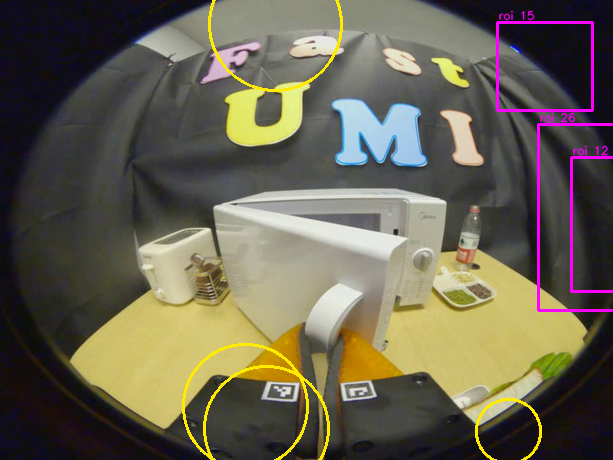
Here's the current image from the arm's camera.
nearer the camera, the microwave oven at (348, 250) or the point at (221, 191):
microwave oven at (348, 250)
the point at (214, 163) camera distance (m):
0.693
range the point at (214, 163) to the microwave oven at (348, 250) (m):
0.746
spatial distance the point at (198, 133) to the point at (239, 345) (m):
0.833
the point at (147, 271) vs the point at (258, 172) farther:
point at (258, 172)
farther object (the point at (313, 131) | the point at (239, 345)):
point at (313, 131)
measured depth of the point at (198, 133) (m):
0.662
